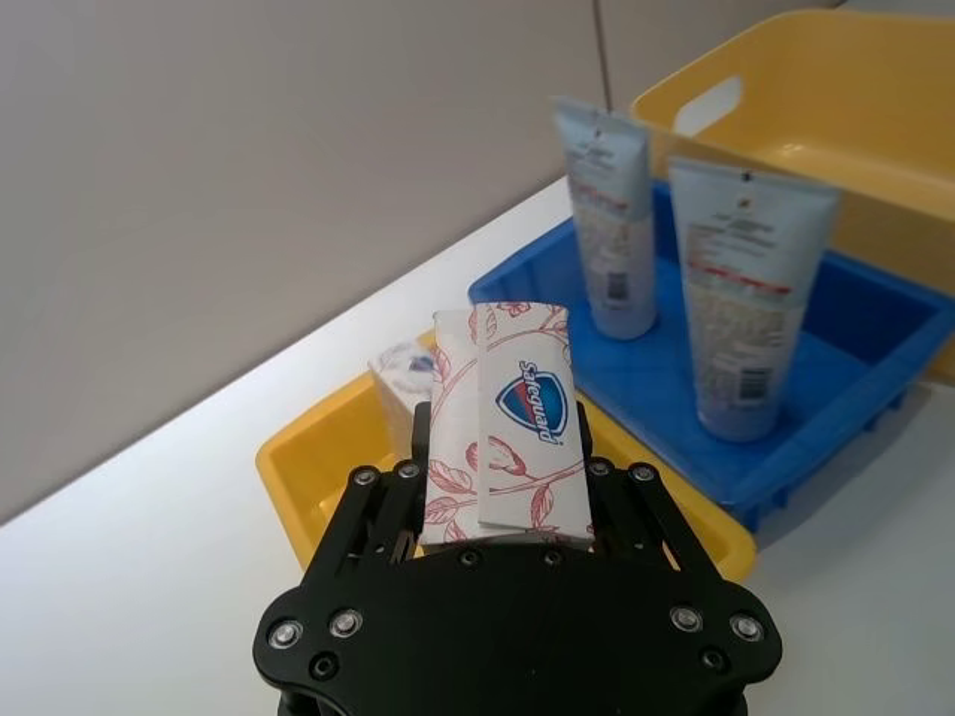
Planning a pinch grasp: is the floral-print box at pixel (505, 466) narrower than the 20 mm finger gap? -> No
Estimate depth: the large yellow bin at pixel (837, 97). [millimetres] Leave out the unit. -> 473
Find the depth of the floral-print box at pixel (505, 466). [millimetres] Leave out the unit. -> 132
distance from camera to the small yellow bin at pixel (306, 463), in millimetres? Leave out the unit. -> 374
